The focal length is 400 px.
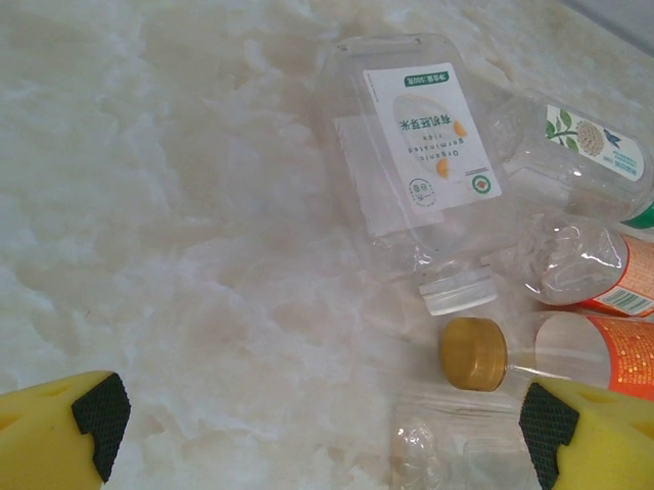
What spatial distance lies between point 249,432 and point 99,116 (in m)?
0.193

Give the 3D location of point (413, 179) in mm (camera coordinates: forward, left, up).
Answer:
(212, -49, 37)

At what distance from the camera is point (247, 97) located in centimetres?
25.5

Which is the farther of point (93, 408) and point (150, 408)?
point (150, 408)

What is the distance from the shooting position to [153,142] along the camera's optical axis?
0.758 ft

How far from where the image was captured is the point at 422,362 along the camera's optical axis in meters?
0.242

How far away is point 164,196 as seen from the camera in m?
0.225

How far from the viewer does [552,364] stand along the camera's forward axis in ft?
0.790

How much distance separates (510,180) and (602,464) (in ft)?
0.750

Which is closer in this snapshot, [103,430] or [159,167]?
[103,430]

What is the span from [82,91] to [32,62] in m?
0.030

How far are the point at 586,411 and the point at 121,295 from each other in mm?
201

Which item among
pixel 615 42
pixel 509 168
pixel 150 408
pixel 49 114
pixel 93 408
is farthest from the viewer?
pixel 615 42

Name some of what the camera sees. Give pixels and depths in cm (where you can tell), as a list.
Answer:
- crumpled bottle [577,260]: 23.3 cm
- white-labelled clear bottle [409,174]
- gold-capped bottle [473,354]: 20.8 cm

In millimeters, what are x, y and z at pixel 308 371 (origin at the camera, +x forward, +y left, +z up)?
(222, 7, -68)

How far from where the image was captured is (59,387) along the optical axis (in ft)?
0.266

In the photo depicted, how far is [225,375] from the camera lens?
8.26 inches

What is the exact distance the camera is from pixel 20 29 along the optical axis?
22.6cm
